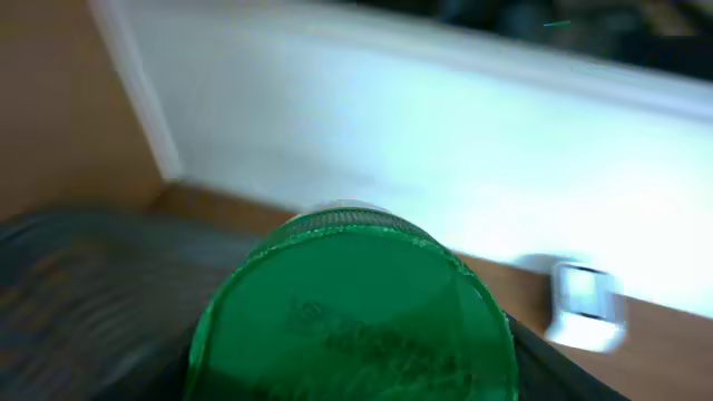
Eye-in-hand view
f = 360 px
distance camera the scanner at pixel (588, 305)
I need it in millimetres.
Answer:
approx. 593mm
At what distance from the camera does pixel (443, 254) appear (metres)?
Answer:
approx. 0.076m
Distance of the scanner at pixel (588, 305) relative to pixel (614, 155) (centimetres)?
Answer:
approx. 25.2cm
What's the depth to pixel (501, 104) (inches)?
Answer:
approx. 19.9in
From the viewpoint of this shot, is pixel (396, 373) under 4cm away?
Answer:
no
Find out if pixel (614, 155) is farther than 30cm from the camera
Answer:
yes
